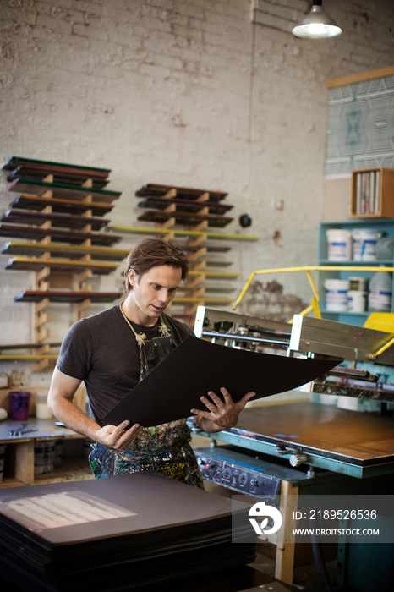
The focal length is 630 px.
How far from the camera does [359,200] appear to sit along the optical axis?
4945 mm

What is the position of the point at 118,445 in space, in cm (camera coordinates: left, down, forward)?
(20, 38, 160)

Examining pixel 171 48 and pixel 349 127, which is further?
pixel 349 127

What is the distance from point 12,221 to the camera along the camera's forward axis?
378cm

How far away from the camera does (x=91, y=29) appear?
13.6 ft

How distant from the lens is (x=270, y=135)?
514 centimetres

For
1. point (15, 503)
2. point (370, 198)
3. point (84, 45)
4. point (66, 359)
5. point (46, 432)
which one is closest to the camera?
point (15, 503)

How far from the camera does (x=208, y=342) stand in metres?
1.30

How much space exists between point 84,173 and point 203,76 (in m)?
1.41

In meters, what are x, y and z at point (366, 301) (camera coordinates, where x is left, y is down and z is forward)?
(-1.36, 0.04, 5.05)

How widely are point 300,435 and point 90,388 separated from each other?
35.1 inches

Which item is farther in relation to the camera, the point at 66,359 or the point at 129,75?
the point at 129,75

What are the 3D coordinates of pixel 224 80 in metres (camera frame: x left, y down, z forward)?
(-0.21, -1.66, 4.83)

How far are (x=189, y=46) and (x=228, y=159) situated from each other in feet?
2.85

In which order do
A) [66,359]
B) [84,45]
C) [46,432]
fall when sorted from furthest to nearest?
[84,45]
[46,432]
[66,359]

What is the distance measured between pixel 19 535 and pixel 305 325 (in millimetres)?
1368

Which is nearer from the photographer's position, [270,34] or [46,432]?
[46,432]

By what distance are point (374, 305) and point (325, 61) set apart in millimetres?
2212

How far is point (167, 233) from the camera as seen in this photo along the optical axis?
4.46m

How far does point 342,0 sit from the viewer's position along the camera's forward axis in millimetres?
5562

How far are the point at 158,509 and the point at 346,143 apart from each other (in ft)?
15.6

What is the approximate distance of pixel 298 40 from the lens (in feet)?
17.3

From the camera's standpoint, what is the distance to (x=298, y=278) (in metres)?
5.41
